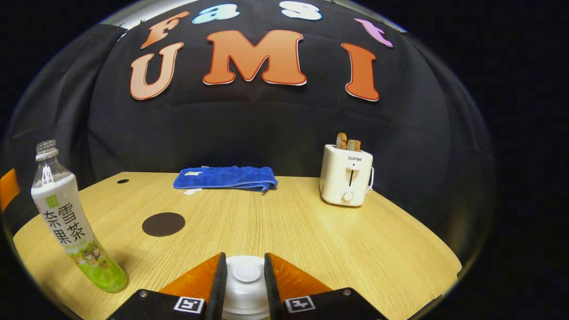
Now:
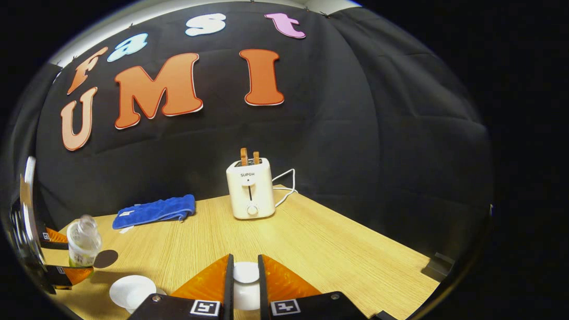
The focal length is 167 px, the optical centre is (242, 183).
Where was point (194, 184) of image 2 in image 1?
[273, 158]
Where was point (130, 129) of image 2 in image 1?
[221, 87]
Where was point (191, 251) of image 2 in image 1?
[286, 227]
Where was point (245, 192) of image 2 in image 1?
[347, 176]
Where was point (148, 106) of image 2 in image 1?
[246, 69]
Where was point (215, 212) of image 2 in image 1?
[297, 191]
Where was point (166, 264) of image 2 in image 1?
[258, 240]
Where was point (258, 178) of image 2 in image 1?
[363, 165]
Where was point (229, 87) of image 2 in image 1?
[332, 71]
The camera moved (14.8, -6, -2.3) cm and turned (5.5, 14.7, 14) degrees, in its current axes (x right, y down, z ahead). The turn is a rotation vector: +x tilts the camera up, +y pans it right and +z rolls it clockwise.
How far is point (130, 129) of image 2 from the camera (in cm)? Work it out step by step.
Same point in image 1: (221, 87)
Lens distortion: too large to triangulate
Depth by eye ≈ 53.1 cm
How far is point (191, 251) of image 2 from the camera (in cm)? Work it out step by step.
Same point in image 1: (286, 227)
Lens distortion: too large to triangulate
Depth by eye ≈ 34.0 cm
